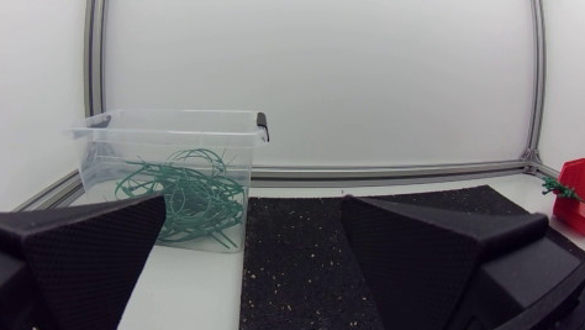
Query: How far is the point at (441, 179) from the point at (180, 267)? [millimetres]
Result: The distance is about 647 millimetres.
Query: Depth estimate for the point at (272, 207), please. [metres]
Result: Roughly 0.495 metres.
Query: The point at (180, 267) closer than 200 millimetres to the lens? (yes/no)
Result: No.
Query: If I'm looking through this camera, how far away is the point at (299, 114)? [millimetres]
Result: Looks like 615 millimetres.
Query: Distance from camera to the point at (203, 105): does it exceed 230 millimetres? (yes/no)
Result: Yes.
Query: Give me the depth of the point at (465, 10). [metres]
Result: 0.578 metres.
